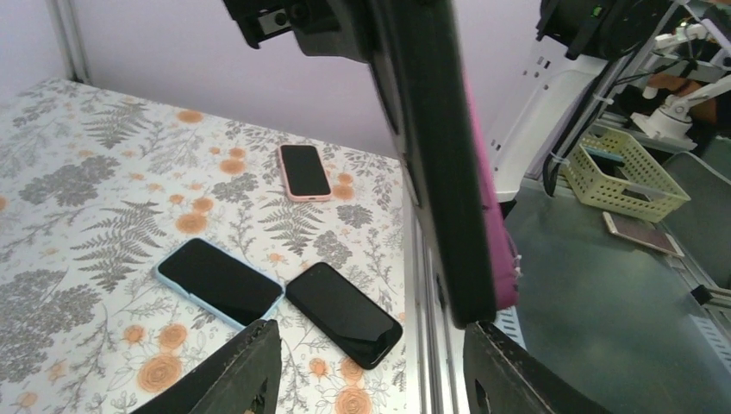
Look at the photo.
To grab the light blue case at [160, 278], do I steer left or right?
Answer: Left, no doubt.
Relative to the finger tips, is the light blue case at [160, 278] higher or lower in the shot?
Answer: The light blue case at [160, 278] is higher in the shot.
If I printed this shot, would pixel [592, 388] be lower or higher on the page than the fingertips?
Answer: In the shot, pixel [592, 388] appears lower than the fingertips.
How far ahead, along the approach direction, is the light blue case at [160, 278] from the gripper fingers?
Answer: That'd be 296 millimeters.
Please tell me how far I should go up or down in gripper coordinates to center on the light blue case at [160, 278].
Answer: The gripper should go 198 millimeters down.
